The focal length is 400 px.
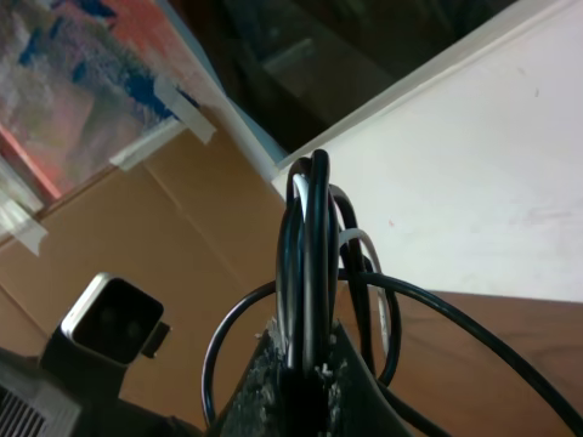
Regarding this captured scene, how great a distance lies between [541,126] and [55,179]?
0.907m

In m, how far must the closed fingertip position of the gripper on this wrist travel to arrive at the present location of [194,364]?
0.909

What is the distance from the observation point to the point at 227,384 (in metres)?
0.941

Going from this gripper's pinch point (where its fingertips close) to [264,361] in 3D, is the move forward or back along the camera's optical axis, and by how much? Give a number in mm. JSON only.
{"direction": "back", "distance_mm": 21}

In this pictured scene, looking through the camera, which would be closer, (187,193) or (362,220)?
(362,220)

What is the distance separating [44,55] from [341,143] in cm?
71.8

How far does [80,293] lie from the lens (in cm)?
85.4

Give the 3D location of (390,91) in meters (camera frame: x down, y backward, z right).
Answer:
(-0.190, -0.585, 0.148)

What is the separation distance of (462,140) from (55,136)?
83.9 cm

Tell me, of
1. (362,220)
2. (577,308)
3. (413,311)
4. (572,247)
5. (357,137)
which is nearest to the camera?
(572,247)

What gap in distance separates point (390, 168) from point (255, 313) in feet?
1.756

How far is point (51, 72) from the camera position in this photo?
2.918 ft

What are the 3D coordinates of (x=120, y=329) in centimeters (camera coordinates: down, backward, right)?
(6.6, -23.3, -10.1)

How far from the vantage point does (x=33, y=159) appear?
2.807 feet

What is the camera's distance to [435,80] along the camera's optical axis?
1.573ft

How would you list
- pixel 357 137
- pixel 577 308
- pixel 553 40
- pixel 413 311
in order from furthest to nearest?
pixel 413 311
pixel 357 137
pixel 577 308
pixel 553 40

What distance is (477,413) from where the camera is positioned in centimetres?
48.0

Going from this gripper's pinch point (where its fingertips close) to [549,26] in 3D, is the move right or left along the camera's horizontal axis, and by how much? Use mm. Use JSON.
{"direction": "right", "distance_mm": 234}

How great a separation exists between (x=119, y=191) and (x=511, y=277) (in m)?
0.808

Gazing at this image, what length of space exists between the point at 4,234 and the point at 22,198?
0.273 feet

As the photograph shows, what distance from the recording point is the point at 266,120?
3.361 ft

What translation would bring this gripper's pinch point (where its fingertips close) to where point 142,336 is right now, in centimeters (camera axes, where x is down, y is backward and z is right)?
(3.8, -14.4, -9.1)

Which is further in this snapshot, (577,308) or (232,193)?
(232,193)

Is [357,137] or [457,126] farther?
[357,137]

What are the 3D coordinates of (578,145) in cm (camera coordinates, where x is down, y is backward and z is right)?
(-7.5, -39.4, 29.3)

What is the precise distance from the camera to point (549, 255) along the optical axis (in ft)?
1.673

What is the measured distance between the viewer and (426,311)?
73.1cm
